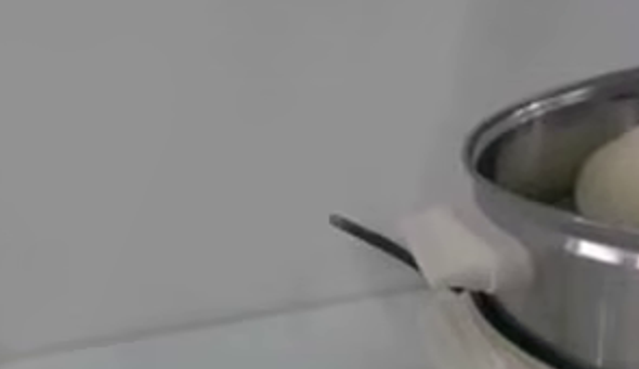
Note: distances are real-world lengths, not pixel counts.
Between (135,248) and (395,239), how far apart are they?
0.777ft

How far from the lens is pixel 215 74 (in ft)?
1.969

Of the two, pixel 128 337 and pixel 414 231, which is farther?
pixel 128 337

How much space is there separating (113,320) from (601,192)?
431mm

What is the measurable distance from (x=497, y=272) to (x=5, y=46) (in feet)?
1.466

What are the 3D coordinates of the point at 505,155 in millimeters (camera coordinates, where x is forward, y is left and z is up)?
(428, -103, 15)

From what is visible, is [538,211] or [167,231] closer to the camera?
[538,211]

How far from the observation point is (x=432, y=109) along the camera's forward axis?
634 mm

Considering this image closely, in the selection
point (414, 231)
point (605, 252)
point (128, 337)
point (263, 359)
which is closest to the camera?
point (605, 252)

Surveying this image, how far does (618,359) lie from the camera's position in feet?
0.957

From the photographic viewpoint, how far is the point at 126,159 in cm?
61.1

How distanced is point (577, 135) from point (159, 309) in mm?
388

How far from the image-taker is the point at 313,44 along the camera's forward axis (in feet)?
1.983

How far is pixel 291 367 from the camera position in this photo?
0.580 metres

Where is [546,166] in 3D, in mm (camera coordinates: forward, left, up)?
(459, -135, 10)

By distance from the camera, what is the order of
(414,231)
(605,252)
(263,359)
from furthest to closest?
1. (263,359)
2. (414,231)
3. (605,252)

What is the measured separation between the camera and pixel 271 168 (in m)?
0.630

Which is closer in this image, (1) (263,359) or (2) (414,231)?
(2) (414,231)

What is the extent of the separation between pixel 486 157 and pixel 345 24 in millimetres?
243

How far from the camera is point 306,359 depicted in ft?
1.930

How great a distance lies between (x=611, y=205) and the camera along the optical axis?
43.9 centimetres

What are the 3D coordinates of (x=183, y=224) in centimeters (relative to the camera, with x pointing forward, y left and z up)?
(63.4, 12.4, -3.6)

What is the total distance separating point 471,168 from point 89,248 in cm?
39.5
